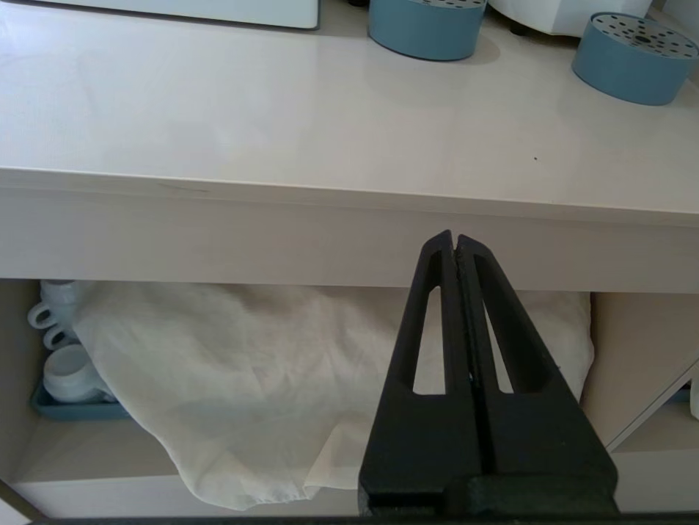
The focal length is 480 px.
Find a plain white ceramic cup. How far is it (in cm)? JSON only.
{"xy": [75, 384], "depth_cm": 62.3}
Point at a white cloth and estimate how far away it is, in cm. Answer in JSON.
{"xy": [241, 368], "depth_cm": 61.9}
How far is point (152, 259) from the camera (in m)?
0.345
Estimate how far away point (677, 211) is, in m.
0.368
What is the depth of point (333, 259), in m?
0.364
